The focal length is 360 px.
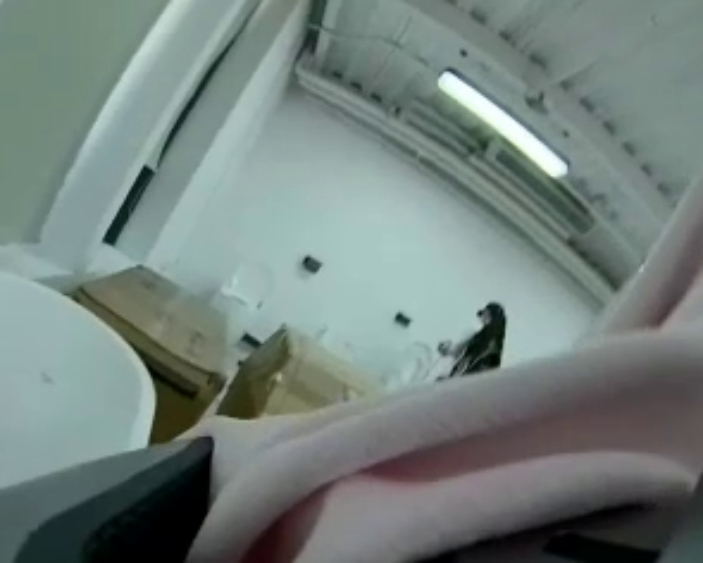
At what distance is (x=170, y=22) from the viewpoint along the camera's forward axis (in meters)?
1.033

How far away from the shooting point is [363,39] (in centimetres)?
270.8

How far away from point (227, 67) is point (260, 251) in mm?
1787

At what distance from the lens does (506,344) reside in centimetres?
411.8

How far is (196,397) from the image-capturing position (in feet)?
2.671

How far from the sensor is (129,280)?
3.551 feet

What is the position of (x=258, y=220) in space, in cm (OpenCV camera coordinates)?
(-85.2, -57.7, 327.9)

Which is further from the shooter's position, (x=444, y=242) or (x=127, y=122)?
(x=444, y=242)

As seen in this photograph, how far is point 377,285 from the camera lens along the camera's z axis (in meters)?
3.680

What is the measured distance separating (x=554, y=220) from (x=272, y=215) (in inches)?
107.42

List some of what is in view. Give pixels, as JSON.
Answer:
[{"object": "cloth", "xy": [468, 452]}]

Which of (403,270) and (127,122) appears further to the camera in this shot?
(403,270)

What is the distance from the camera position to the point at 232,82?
1.870 meters

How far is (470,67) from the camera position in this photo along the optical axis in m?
2.550

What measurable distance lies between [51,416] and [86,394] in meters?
0.119

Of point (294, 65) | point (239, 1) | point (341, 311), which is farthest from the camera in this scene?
point (341, 311)

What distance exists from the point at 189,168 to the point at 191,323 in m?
1.152

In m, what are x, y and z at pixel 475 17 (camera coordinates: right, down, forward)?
(0.916, -1.655, 2.112)
